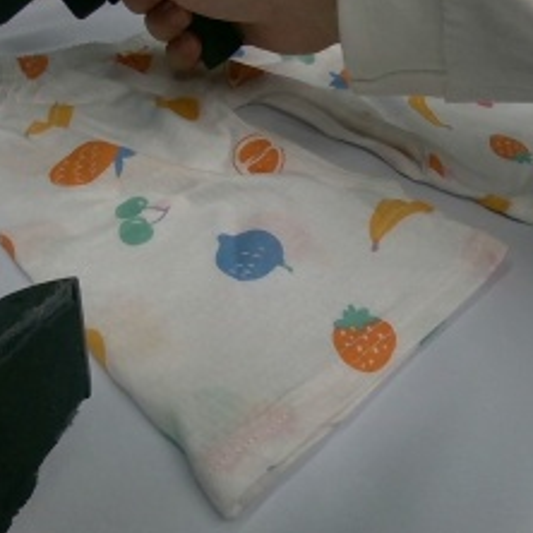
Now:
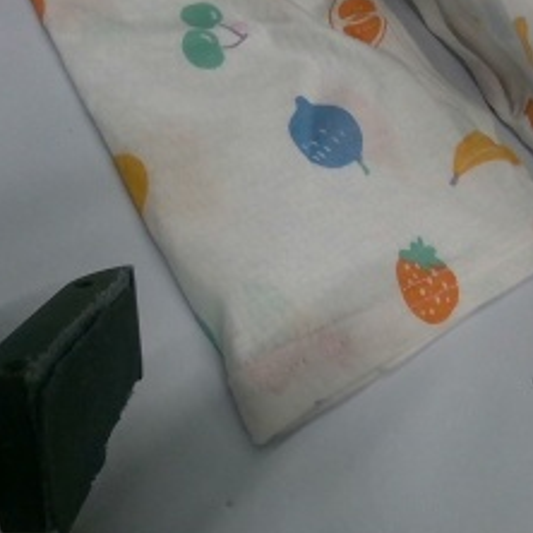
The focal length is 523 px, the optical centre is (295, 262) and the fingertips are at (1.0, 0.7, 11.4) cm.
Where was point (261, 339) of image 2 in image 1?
[212, 432]
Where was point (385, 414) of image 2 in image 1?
[348, 463]
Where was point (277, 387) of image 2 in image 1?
[230, 465]
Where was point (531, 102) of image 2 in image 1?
[432, 156]
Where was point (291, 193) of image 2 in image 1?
[226, 310]
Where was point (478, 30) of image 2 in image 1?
[370, 120]
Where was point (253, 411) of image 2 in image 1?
[215, 491]
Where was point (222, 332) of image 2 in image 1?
[179, 436]
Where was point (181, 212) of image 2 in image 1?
[134, 356]
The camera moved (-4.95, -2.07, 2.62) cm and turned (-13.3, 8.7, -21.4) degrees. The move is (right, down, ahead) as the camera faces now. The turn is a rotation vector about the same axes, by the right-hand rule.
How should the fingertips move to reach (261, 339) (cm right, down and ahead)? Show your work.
In image 1: (212, 432)
Lens distortion: small
Corrected for the turn = (212, 432) rotated by (13.3, -8.7, 21.4) degrees = (99, 256)
Disparity in x = 99 - 261 = -162 px
Pixels from centre = 99 - 295 = -196 px
Depth = (focal length * move right - pixels from centre * move ahead) / disparity = (523 * (-4.95) - (-196) * 2.62) / (-162) = (-2588.85 - (-513.52)) / (-162) = -2075.33 / (-162) = 12.8 cm
Right of the camera = (x - centre x) * depth / focal length = (261 - 295) * 12.8 / 523 = -0.8 cm
Down from the camera = (y - centre y) * depth / focal length = (339 - 262) * 12.8 / 523 = 1.9 cm
Offset = (right, down, depth) - fingertips = (-0.8, 1.9, 12.8) - (1.0, 0.7, 11.4) = (-1.8, 1.2, 1.4) cm
Between the fingers? maybe
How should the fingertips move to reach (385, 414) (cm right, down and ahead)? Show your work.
In image 1: (348, 463)
Lens distortion: small
Corrected for the turn = (348, 463) rotated by (13.3, -8.7, 21.4) degrees = (218, 327)
Disparity in x = 218 - 385 = -167 px
Pixels from centre = 218 - 295 = -77 px
Depth = (focal length * move right - pixels from centre * move ahead) / disparity = (523 * (-4.95) - (-77) * 2.62) / (-167) = (-2588.85 - (-201.74)) / (-167) = -2387.11 / (-167) = 14.3 cm
Right of the camera = (x - centre x) * depth / focal length = (385 - 295) * 14.3 / 523 = 2.5 cm
Down from the camera = (y - centre y) * depth / focal length = (414 - 262) * 14.3 / 523 = 4.2 cm
Offset = (right, down, depth) - fingertips = (2.5, 4.2, 14.3) - (1.0, 0.7, 11.4) = (1.5, 3.5, 2.9) cm
Between the fingers? no
